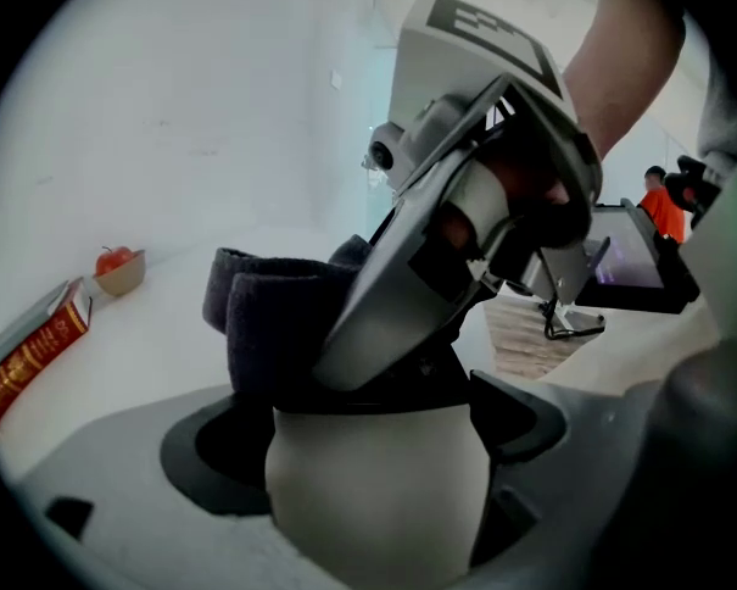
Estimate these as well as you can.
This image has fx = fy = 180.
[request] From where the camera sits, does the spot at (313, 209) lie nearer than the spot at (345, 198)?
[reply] yes
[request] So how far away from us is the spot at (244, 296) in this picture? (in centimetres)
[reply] 6.9 cm
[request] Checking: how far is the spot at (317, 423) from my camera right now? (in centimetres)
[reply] 9.0 cm
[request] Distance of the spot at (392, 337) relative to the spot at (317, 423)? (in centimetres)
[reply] 7.0 cm
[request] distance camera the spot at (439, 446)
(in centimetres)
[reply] 7.9 cm
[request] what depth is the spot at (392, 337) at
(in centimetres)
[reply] 7.3 cm
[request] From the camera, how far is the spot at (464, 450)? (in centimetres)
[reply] 7.6 cm
